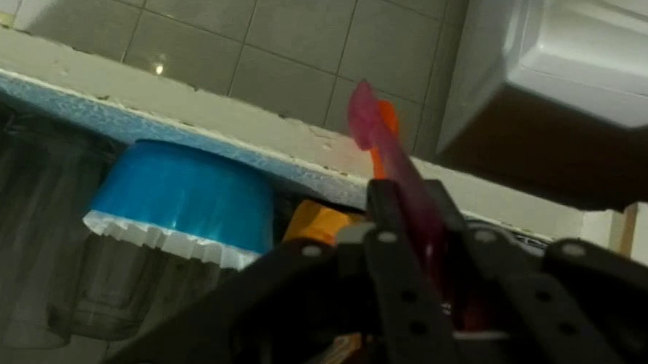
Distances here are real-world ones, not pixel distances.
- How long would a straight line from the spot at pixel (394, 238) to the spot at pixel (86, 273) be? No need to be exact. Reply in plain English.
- Straight-line distance, the spot at pixel (394, 238) to the spot at pixel (86, 273): 31 cm.
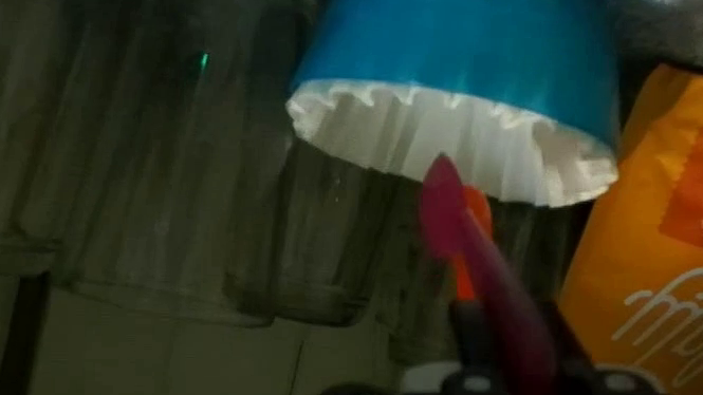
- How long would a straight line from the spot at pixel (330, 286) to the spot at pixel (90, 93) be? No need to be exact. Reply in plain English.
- Straight-line distance, the spot at pixel (330, 286) to the spot at pixel (90, 93): 13 cm.
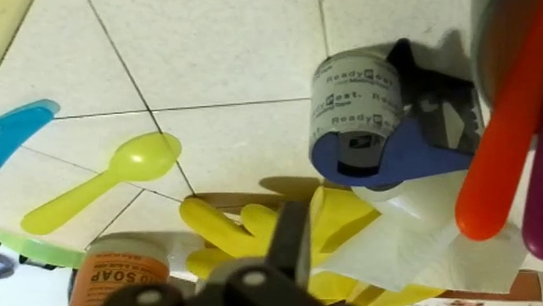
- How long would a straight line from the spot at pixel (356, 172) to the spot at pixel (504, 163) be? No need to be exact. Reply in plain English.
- Straight-line distance, the spot at pixel (356, 172) to the spot at pixel (504, 163): 13 cm.
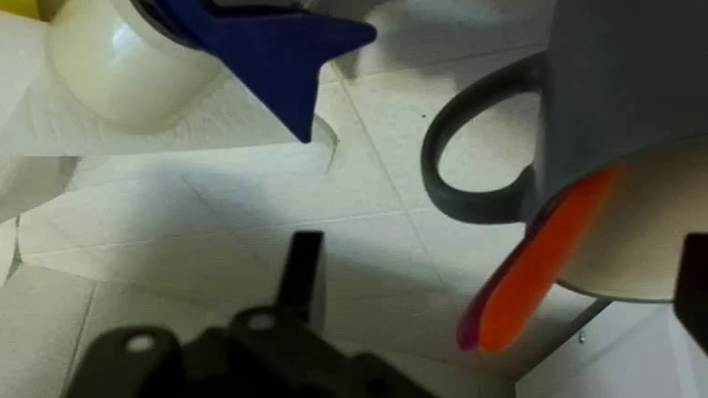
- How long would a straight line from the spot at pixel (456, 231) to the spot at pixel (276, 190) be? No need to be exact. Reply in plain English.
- Straight-line distance, the spot at pixel (456, 231) to the spot at pixel (276, 190): 11 cm.
